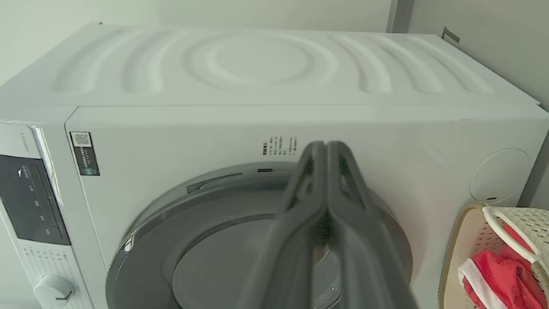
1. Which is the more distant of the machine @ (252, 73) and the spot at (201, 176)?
the machine @ (252, 73)
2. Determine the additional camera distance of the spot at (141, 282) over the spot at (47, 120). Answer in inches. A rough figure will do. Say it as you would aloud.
five inches
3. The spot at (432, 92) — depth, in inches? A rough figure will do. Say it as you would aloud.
twenty-two inches
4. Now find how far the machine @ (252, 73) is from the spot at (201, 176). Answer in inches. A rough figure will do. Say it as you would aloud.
seven inches
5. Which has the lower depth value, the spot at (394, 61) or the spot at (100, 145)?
the spot at (100, 145)
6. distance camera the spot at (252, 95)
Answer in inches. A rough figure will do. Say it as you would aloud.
twenty inches
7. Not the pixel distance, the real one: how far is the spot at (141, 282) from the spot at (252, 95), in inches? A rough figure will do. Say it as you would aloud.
twelve inches
